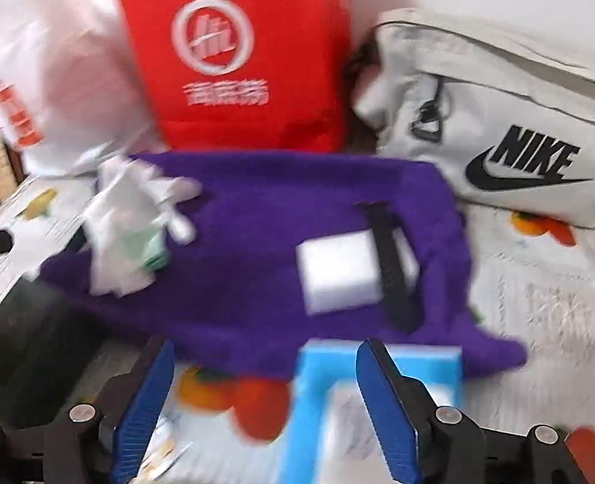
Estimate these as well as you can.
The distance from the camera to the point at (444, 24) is 25.6cm.
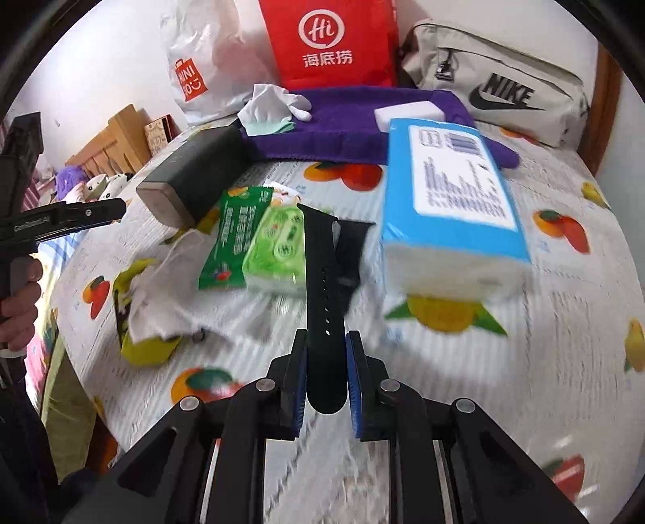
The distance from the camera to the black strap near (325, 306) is 12.3cm.
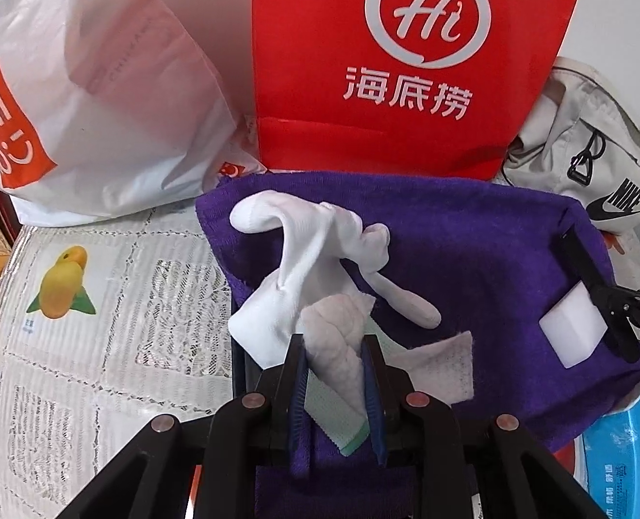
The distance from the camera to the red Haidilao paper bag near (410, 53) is 15.8cm.
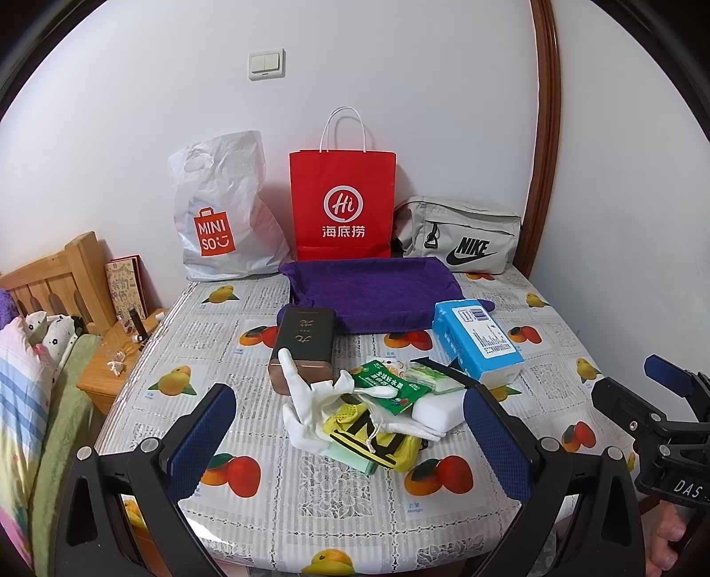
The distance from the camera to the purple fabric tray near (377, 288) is 57.9cm.
